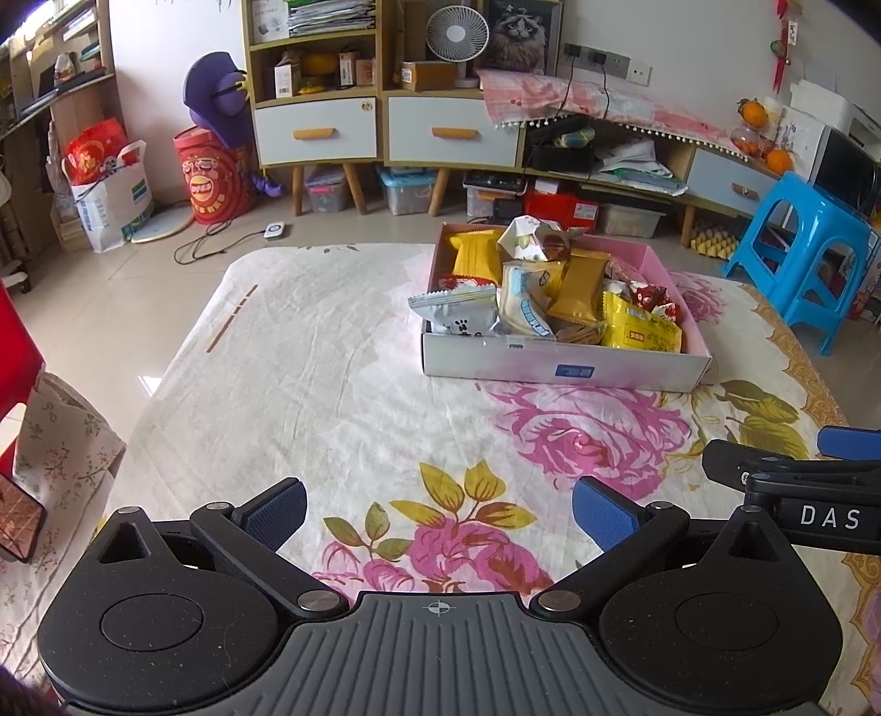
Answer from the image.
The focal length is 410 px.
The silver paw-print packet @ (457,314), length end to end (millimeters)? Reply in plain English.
Judging from the image, the silver paw-print packet @ (457,314) is about 56 millimeters long.
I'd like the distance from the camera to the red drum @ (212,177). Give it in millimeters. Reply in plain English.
The range from the camera to the red drum @ (212,177) is 1106 millimeters.
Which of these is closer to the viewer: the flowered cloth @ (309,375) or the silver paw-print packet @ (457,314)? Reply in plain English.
In this photo, of the flowered cloth @ (309,375) and the silver paw-print packet @ (457,314), the one closer to the camera is the silver paw-print packet.
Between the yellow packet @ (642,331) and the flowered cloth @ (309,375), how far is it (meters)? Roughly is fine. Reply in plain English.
The flowered cloth @ (309,375) and the yellow packet @ (642,331) are 0.29 meters apart.
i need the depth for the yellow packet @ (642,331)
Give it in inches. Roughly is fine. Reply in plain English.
In camera coordinates, the yellow packet @ (642,331) has a depth of 13 inches.
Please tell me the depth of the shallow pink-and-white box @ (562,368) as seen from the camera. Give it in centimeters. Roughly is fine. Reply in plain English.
In this image, the depth of the shallow pink-and-white box @ (562,368) is roughly 33 centimeters.
